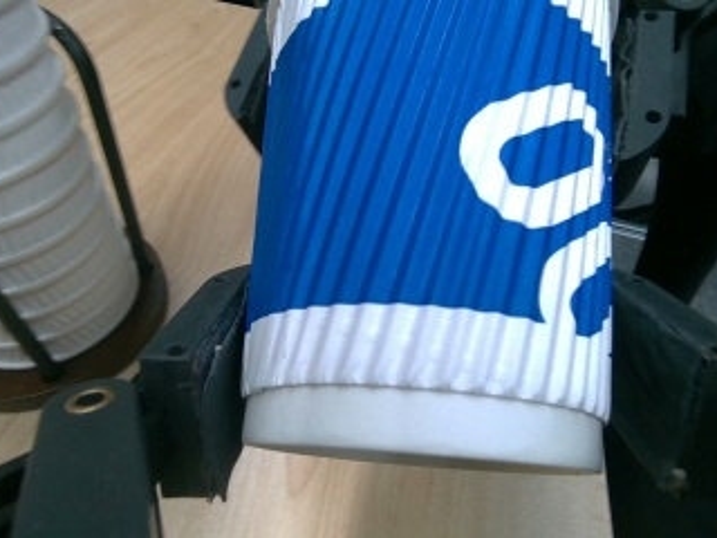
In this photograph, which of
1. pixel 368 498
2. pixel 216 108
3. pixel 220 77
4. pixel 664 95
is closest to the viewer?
pixel 664 95

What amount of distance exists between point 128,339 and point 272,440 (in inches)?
7.21

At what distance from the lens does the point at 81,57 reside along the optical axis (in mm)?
168

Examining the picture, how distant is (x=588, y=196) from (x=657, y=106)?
0.172 ft

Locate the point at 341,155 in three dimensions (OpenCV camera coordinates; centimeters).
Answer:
(-0.2, -1.5, 6.2)

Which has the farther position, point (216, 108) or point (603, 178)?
point (216, 108)

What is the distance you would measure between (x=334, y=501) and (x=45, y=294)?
13.6cm

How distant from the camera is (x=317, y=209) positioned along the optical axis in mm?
62

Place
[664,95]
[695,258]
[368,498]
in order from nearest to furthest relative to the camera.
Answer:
[664,95] < [368,498] < [695,258]

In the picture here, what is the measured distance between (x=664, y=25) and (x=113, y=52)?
43.2 cm

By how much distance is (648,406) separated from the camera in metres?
0.071

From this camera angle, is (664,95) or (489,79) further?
(664,95)

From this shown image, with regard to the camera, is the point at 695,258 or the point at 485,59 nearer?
the point at 485,59

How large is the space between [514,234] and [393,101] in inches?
0.90

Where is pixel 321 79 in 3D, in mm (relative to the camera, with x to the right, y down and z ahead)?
(-5, -26, 66)

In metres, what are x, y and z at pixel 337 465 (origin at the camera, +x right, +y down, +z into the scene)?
(-0.009, 0.081, 0.201)

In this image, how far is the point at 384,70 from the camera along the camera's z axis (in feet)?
0.208

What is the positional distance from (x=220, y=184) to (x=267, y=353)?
26.9 cm

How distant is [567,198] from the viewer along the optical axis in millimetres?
64

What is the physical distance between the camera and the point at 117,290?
0.216 metres

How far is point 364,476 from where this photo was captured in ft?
0.655

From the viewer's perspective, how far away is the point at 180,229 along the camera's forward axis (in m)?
0.285

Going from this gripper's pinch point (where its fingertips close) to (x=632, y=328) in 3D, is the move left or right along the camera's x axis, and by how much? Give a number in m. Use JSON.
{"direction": "right", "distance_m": 0.031}

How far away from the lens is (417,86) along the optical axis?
0.205ft

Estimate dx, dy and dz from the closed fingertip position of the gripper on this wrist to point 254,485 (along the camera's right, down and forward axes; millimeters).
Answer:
(-54, 78, 80)

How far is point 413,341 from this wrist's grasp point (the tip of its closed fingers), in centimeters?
5.6

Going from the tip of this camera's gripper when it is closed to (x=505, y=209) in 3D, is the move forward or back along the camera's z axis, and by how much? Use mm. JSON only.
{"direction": "back", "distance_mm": 53}
